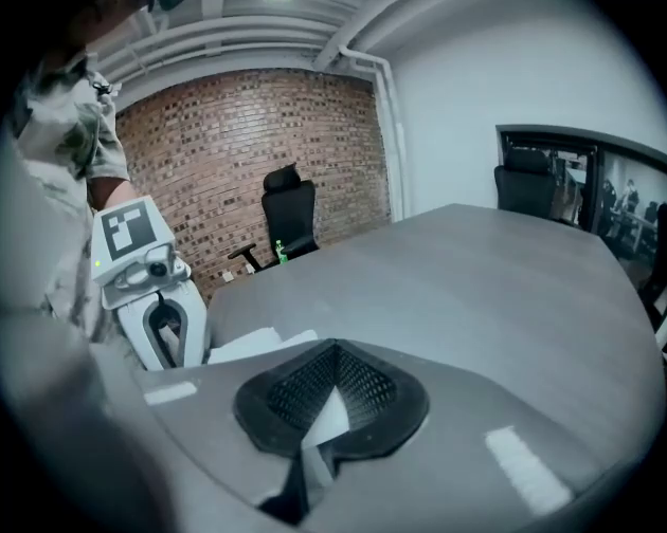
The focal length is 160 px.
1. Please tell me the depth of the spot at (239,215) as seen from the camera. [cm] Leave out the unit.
125.7
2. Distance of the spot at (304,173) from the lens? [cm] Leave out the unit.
139.5
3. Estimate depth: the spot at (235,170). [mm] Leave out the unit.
1110
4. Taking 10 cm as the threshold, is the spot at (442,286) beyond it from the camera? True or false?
True
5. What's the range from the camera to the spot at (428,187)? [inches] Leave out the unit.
54.3
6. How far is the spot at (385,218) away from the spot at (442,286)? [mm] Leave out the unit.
2025
